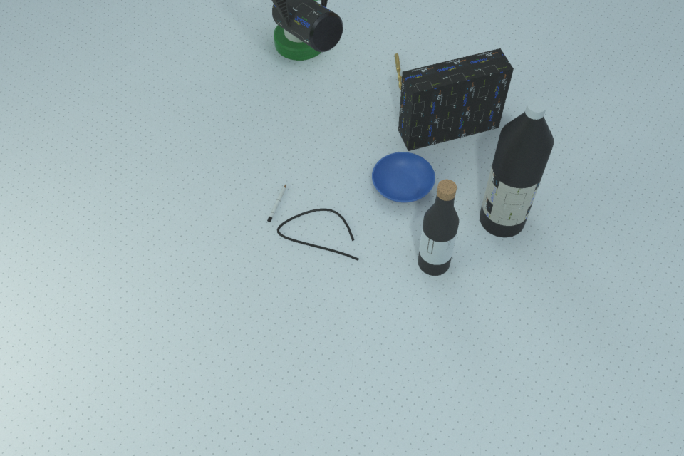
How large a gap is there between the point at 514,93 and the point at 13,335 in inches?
43.88

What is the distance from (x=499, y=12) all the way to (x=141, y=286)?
105.5cm

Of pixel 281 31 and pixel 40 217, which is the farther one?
pixel 281 31

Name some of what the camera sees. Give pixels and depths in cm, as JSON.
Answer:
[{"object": "pen", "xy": [276, 204], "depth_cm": 134.9}, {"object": "can", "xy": [311, 23], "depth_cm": 108.3}]

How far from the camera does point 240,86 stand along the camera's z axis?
154.1 cm

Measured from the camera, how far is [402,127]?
141.7cm

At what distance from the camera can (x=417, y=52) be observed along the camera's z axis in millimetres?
1590

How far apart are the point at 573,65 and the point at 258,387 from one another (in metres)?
1.00

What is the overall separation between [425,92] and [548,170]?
1.023 ft

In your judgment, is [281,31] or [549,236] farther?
[281,31]

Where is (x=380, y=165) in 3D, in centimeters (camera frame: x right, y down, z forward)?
(7.8, -12.5, 138.2)

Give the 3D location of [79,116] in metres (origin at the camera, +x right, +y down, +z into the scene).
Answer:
(-0.573, -0.243, 1.500)

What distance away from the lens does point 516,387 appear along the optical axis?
3.742 ft

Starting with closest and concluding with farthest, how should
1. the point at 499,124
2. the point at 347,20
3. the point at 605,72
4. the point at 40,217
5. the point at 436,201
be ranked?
the point at 436,201
the point at 40,217
the point at 499,124
the point at 605,72
the point at 347,20

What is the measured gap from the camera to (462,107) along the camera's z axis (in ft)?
4.48

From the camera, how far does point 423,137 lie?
1.40 meters

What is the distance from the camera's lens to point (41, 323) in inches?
48.16

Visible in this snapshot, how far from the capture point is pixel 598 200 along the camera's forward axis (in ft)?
4.42
